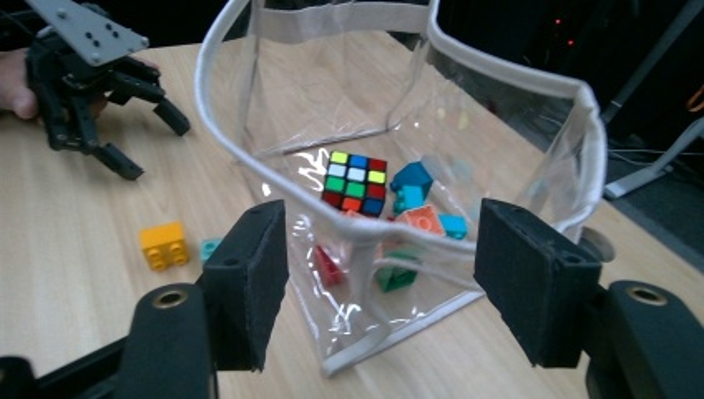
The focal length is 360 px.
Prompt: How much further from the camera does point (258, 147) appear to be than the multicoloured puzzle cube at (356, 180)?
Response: 86mm

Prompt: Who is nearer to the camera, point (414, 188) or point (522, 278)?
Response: point (522, 278)

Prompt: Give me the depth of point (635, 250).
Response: 408mm

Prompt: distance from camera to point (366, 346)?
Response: 259mm

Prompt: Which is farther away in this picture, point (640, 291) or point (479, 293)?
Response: point (479, 293)

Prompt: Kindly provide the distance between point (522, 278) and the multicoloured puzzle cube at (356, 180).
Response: 251mm

